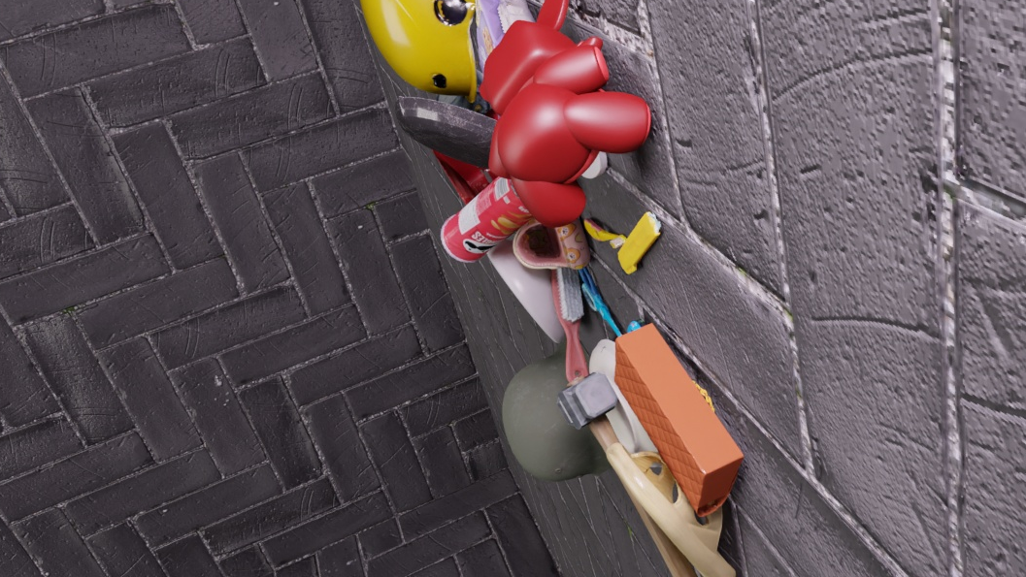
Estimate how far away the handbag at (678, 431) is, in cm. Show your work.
Opposite edges: (624, 333), (727, 498)
Real size parallel to the image plane ≈ 20.1 cm
Size in pixels = √((727 − 624)² + (498 − 333)²) = 195 px
Focal length ≈ 890 px
Distance = focal length × real size / size in pixels = 890 × 20.1 / 195 = 91.7 cm
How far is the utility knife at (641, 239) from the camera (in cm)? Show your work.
Opposite edges: (656, 216), (621, 268)
Real size parallel to the image plane ≈ 6.4 cm
Size in pixels = √((656 − 621)² + (268 − 216)²) = 63 px
Distance = focal length × real size / size in pixels = 890 × 6.4 / 63 = 90.4 cm
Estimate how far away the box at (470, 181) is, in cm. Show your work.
Opposite edges: (463, 108), (477, 255)
Real size parallel to the image plane ≈ 22.1 cm
Size in pixels = √((477 − 463)² + (255 − 108)²) = 148 px
Distance = focal length × real size / size in pixels = 890 × 22.1 / 148 = 132.9 cm
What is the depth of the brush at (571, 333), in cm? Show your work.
Opposite edges: (560, 268), (575, 384)
Real size parallel to the image plane ≈ 15.9 cm
Size in pixels = √((575 − 560)² + (384 − 268)²) = 117 px
Distance = focal length × real size / size in pixels = 890 × 15.9 / 117 = 120.9 cm
